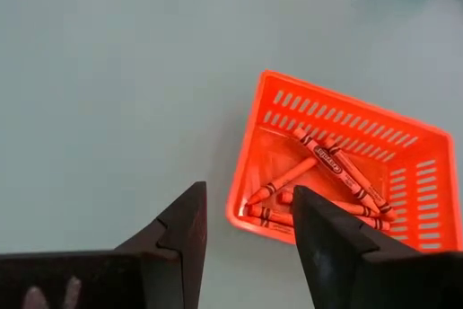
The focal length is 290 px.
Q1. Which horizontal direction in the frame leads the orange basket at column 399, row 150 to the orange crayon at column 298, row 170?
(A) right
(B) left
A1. B

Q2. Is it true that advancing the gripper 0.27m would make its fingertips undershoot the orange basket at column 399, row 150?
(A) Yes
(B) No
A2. B

